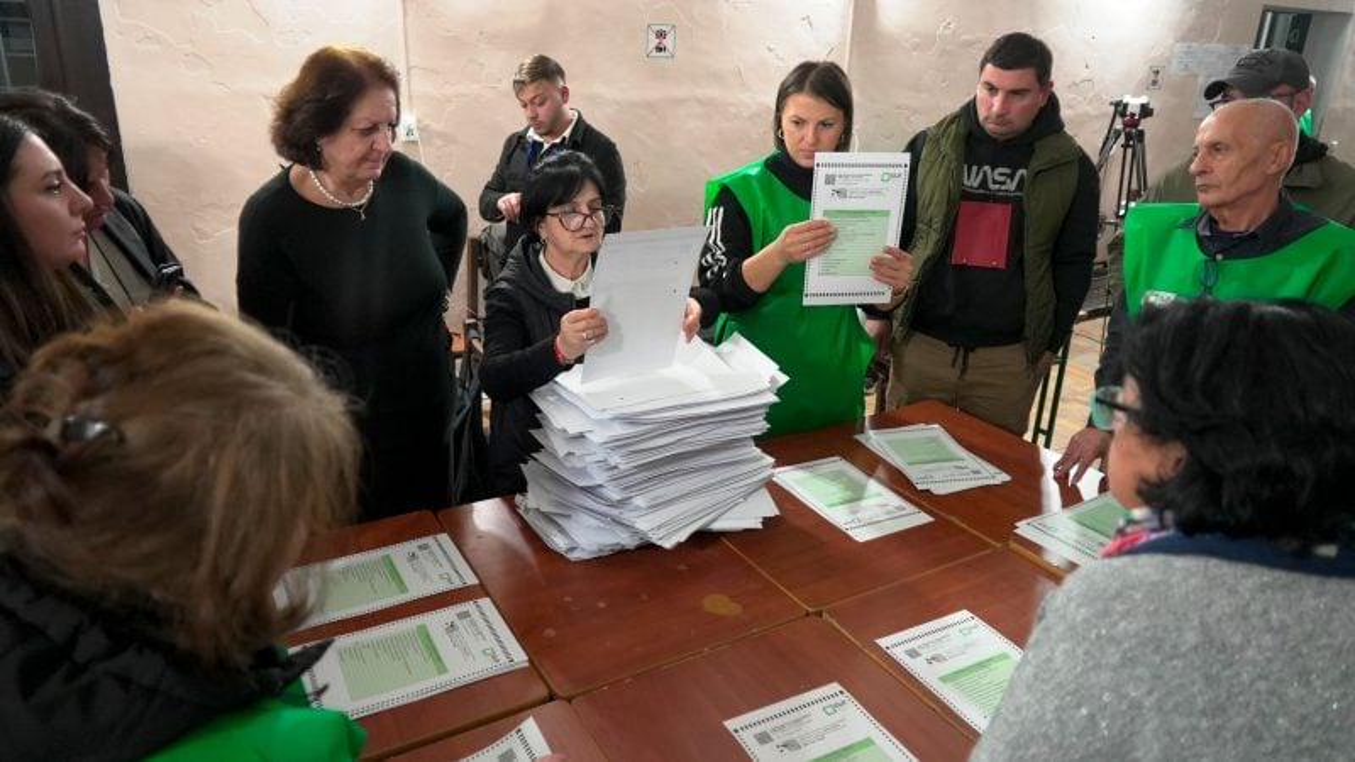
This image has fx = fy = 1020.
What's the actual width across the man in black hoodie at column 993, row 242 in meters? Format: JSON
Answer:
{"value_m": 0.41}
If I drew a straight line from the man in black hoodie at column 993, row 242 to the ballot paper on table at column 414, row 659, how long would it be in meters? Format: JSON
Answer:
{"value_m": 1.53}
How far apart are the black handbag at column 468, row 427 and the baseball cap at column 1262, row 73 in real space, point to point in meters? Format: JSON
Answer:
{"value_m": 2.29}
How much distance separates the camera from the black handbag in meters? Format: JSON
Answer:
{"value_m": 1.94}
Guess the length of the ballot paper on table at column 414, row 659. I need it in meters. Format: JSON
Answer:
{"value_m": 0.27}
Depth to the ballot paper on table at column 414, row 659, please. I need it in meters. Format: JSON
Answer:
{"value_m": 1.28}
